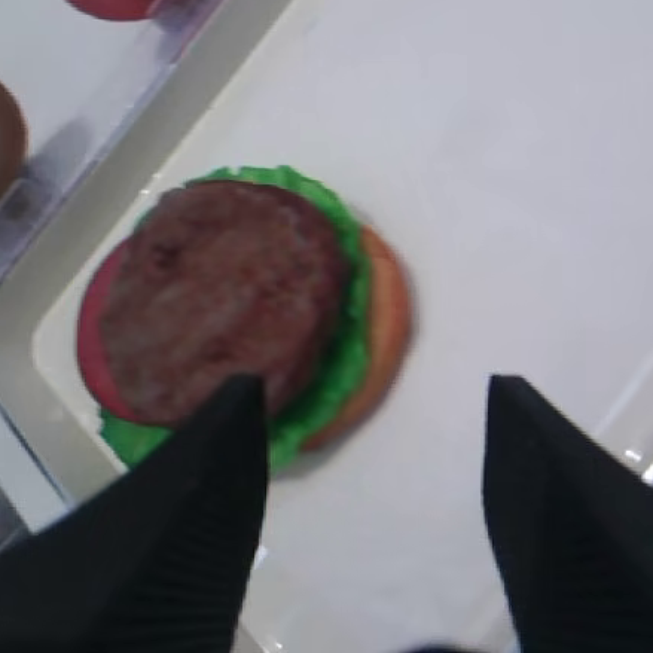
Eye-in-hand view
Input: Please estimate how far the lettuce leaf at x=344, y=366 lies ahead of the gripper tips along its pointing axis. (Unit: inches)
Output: 4.4 in
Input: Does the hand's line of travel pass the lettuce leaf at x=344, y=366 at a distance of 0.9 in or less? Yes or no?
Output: no
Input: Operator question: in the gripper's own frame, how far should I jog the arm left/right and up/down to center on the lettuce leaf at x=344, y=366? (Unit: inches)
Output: left: 0.4 in; down: 2.1 in
